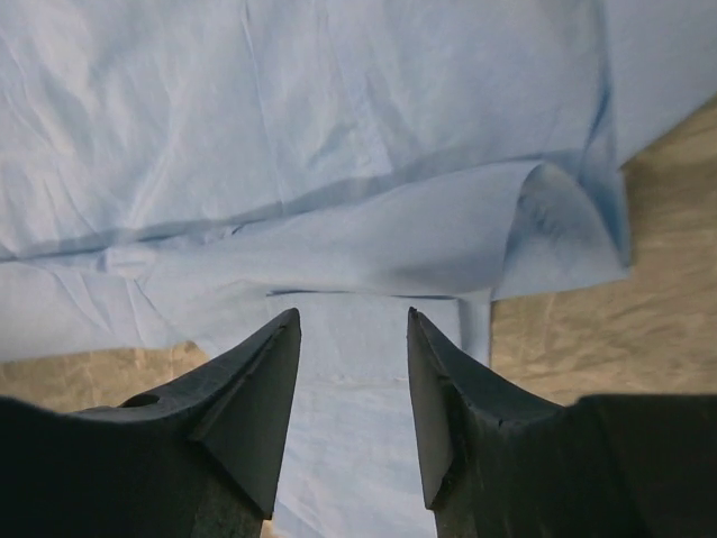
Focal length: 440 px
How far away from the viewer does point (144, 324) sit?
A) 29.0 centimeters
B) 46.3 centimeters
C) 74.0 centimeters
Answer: A) 29.0 centimeters
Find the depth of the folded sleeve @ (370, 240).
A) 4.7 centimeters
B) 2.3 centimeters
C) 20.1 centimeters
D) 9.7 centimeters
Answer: C) 20.1 centimeters
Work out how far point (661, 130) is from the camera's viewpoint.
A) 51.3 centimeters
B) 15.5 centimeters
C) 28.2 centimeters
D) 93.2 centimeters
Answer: B) 15.5 centimeters
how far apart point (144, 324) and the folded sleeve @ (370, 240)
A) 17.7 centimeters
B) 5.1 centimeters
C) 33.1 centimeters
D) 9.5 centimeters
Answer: A) 17.7 centimeters
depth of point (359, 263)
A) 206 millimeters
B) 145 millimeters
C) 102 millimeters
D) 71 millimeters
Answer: A) 206 millimeters
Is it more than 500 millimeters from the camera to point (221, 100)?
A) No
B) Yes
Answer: A) No
